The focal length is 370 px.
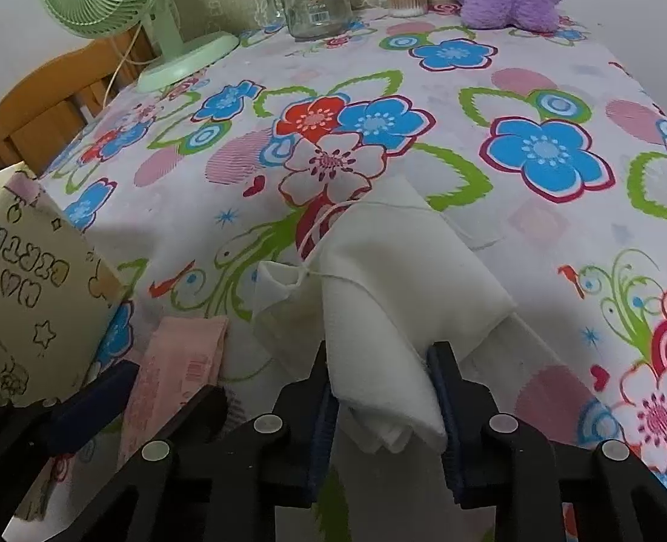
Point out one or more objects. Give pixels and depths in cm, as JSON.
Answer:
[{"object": "folded white cloth", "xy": [393, 299], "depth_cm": 10.6}, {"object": "flowered desk", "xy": [539, 99], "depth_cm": 22.0}, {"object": "counter", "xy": [598, 232], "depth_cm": 14.3}]

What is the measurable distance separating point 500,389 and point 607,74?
0.308m

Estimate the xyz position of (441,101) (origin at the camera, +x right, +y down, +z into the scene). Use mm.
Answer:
(75, -121, 239)

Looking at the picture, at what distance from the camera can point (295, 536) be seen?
0.103 metres

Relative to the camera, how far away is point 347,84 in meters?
0.286

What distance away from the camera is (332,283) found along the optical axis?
104 millimetres

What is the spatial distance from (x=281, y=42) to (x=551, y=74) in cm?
34.3

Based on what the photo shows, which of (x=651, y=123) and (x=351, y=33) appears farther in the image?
(x=351, y=33)

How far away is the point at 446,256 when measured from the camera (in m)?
0.120

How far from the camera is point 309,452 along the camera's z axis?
0.241ft

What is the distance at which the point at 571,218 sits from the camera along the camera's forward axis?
15.2 centimetres

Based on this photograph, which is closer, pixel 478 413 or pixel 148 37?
pixel 478 413

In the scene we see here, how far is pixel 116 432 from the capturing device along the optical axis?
14.3cm

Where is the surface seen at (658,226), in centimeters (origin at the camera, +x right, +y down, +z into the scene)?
(16.2, -2.2, 13.4)

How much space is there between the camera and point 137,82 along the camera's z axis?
1.716 feet

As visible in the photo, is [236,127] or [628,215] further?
[236,127]

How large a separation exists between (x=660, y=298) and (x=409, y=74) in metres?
0.253

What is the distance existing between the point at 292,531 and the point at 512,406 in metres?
0.088
